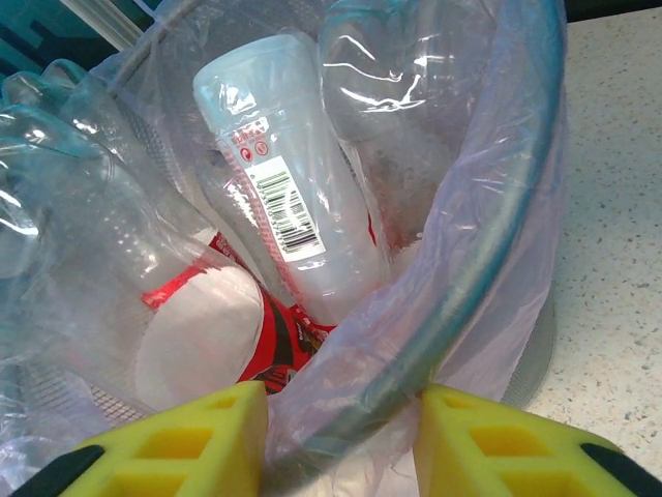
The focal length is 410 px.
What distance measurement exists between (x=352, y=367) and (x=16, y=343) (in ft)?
0.641

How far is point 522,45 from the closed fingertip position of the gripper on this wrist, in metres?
0.097

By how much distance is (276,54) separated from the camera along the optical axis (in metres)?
0.162

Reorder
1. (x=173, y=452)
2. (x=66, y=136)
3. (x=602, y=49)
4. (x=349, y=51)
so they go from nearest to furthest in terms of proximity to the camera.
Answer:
1. (x=173, y=452)
2. (x=349, y=51)
3. (x=66, y=136)
4. (x=602, y=49)

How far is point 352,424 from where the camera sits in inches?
3.03

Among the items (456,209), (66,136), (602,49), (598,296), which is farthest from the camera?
(602,49)

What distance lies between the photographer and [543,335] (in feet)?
1.041

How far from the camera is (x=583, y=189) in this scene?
0.351 meters

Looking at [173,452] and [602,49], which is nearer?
[173,452]

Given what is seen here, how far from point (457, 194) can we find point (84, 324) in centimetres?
21.0

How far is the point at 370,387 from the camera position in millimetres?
79

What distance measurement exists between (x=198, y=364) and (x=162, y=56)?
184mm

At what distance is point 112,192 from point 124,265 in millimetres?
46

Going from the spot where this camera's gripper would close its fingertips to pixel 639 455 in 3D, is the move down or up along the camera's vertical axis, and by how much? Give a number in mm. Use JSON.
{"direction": "down", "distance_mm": 99}

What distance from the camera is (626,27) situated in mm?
391

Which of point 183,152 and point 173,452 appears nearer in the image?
point 173,452

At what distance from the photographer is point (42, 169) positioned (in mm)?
222

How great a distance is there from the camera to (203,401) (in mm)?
79

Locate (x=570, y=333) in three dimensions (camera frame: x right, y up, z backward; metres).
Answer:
(0.185, -0.063, -0.313)

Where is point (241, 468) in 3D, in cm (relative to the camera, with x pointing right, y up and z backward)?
(-1.6, -3.7, -6.9)

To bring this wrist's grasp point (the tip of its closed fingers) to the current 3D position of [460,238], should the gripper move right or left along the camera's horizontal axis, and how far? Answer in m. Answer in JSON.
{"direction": "right", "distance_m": 0.026}

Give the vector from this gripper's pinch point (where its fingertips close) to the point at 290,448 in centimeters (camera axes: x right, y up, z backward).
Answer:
(-1.0, -0.4, 1.4)

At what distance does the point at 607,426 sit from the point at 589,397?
21 millimetres

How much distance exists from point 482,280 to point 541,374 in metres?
0.276

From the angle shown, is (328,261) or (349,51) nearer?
(328,261)

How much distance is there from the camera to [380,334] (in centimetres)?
8.4

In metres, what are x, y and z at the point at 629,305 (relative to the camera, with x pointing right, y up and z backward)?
(0.223, -0.040, -0.301)
